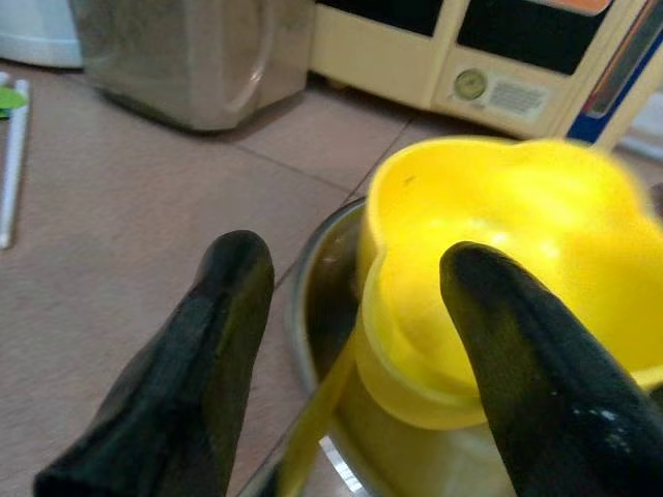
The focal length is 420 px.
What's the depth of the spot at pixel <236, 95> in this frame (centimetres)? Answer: 22.9
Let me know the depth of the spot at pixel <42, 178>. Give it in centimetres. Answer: 20.1
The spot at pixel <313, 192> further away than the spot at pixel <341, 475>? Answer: Yes.
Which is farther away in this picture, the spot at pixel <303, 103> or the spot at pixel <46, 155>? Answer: spot at pixel <303, 103>
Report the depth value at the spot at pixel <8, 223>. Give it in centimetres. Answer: 17.6
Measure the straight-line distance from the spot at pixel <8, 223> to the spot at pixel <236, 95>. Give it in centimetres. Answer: 12.4
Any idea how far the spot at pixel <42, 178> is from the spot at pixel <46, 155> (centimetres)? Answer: 2.0
